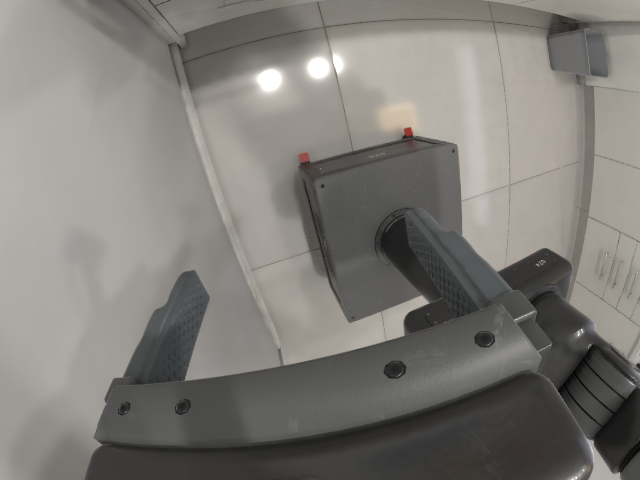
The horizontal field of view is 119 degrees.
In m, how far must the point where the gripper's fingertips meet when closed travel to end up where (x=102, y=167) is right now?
0.268

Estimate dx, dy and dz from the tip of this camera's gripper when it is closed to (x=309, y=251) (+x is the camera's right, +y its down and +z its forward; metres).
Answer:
(-0.031, 0.036, 1.049)

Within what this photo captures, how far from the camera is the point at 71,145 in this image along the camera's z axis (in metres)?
0.211

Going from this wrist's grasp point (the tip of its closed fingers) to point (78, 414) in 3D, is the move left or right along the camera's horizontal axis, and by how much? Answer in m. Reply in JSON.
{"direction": "left", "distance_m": 0.147}

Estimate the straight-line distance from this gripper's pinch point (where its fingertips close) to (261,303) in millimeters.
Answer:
1050

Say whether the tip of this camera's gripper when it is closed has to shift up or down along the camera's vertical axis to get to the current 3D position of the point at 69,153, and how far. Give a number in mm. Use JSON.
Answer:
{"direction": "up", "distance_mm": 88}

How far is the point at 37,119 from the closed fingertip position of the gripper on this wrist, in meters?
0.243

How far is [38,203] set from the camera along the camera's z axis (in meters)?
0.156

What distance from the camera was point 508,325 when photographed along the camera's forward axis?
0.190ft

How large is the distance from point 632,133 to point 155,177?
1.984m

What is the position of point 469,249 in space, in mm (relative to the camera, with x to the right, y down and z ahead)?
(56, 4, 105)

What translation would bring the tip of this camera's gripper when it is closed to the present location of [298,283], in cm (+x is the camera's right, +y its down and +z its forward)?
(-7.8, 16.9, 109.2)

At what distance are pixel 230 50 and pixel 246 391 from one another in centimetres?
105.6

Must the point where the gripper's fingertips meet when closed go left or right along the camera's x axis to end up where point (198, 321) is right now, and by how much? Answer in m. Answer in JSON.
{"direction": "left", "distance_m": 0.050}

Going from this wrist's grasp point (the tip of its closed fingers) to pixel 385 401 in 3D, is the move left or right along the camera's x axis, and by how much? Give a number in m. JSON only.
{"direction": "right", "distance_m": 0.023}

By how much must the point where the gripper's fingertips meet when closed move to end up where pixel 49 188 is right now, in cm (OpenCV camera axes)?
(-20.1, -4.9, 1.8)

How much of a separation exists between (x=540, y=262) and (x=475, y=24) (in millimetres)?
1127

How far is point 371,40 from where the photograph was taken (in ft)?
3.047

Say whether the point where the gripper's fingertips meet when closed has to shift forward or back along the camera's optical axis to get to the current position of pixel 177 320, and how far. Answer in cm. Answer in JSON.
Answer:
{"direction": "back", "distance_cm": 3.4}

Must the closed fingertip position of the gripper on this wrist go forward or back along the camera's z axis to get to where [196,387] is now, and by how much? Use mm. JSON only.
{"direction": "back", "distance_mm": 88}
